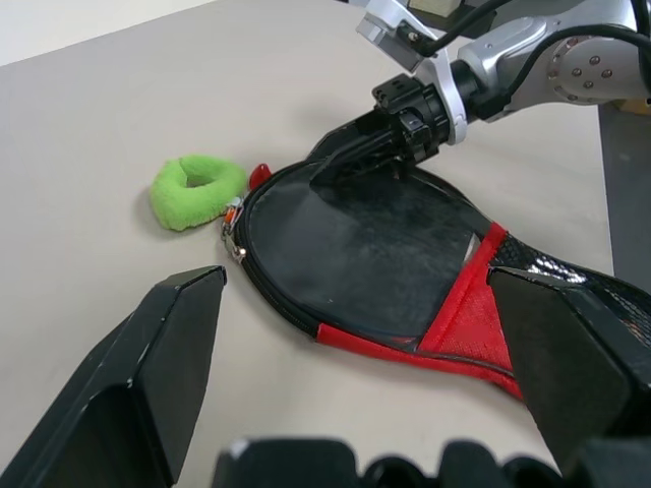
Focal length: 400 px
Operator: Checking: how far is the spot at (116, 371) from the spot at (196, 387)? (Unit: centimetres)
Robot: 2.4 cm
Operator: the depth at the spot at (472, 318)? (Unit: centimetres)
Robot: 22.7 cm
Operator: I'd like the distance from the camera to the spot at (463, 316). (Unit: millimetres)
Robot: 227 mm
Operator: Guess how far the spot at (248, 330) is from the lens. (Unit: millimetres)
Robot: 227 mm
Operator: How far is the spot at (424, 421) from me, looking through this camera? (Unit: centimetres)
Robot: 20.4 cm
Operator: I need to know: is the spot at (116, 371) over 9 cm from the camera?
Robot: no
